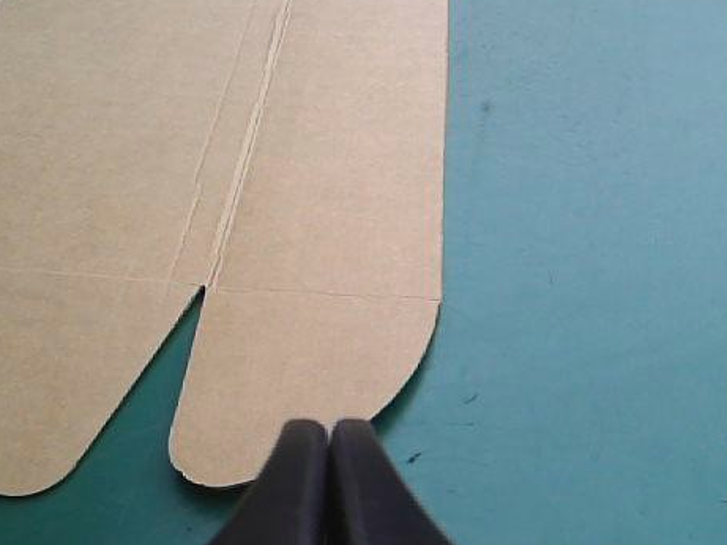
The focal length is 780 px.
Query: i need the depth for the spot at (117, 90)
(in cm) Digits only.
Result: 42.7
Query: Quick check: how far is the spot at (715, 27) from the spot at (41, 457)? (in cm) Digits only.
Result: 42.4
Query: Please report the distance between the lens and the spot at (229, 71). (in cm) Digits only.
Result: 44.0
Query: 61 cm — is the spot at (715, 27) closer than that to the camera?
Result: Yes.
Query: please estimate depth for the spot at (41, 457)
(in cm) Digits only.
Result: 27.4
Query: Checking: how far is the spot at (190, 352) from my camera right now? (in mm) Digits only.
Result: 306
